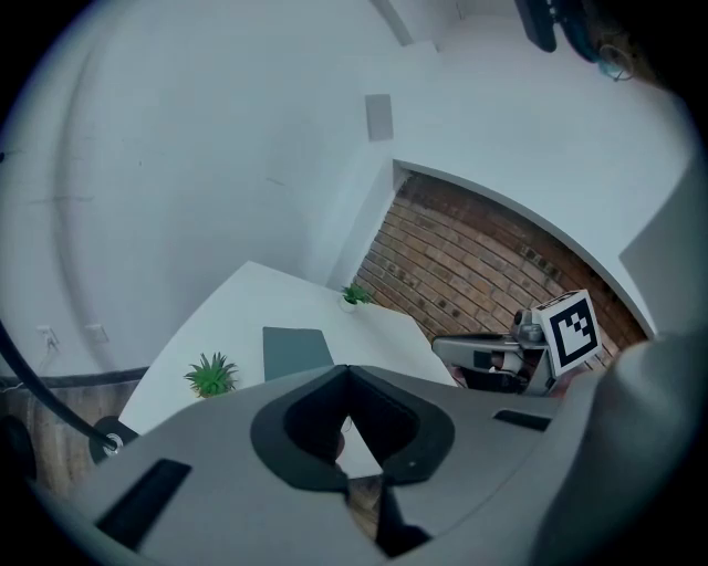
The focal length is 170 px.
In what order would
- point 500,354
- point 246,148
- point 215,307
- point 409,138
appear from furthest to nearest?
1. point 409,138
2. point 246,148
3. point 215,307
4. point 500,354

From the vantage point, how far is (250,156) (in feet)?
1.444

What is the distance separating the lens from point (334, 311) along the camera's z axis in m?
0.562

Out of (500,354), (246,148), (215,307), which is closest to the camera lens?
(500,354)

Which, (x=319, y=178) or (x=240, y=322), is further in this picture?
(x=319, y=178)

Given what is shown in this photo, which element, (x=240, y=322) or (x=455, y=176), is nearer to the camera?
(x=240, y=322)

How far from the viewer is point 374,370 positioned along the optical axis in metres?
0.095

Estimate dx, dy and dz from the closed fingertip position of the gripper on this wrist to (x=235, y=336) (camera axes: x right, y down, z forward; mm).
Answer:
(-253, 59, 187)

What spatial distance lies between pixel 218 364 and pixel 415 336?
67.2 centimetres

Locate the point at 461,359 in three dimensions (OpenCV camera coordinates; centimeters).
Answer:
(12.3, 8.7, 15.8)

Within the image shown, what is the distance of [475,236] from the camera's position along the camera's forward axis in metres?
0.652

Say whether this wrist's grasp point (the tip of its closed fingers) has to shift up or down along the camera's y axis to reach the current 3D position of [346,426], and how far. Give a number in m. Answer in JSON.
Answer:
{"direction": "down", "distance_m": 0.204}

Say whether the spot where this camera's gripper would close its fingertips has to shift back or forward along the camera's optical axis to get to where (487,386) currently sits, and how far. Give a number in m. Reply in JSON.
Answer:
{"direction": "forward", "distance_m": 0.037}

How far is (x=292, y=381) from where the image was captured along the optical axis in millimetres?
78

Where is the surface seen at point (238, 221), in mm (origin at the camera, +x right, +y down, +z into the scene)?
(-434, -234, 540)

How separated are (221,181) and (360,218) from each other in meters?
0.618

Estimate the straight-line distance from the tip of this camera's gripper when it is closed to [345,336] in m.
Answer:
0.376

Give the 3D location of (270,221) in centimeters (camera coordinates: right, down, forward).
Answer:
(-34.5, -25.8, 63.5)

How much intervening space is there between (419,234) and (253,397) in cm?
89.5

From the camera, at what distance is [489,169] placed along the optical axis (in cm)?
46.9

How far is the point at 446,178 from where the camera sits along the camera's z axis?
629 millimetres

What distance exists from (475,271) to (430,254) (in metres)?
0.225

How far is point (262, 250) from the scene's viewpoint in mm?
677

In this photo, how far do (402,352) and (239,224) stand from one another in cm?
75.8

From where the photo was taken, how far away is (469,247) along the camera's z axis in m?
0.669

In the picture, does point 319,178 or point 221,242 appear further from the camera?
point 319,178

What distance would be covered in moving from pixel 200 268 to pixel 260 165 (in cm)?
44.8
